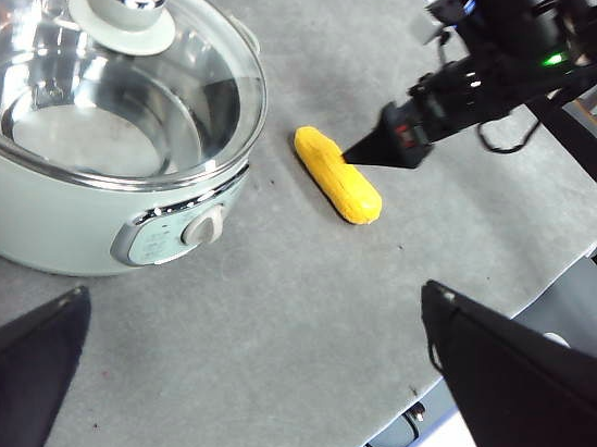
Operator: After a 0.7 metres push forward along its pointing axis, is the end effector still shy of the pot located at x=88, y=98?
a. No
b. Yes
Robot: a
Operator: Forward gap along the gripper's axis between gripper tips and the knob located at x=203, y=228?
a. 0.407 metres
b. 0.108 metres
c. 0.210 metres
d. 0.789 metres
Robot: c
Operator: Relative to the gripper's current aim, how far over and up or down is the pot?
a. 0.152 metres to the right; 0.001 metres up
b. 0.152 metres to the left; 0.001 metres up
Robot: b
Operator: Looking at the image, is the lid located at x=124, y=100 situated on the gripper's left or right?
a. left
b. right
Robot: a
Operator: Given the gripper's current pointing direction, how far ahead of the fingertips is the lid?
a. 0.210 metres
b. 0.342 metres
c. 0.128 metres
Robot: b
Operator: is the knob located at x=203, y=228 more right than the gripper fingers
a. Yes
b. No
Robot: b
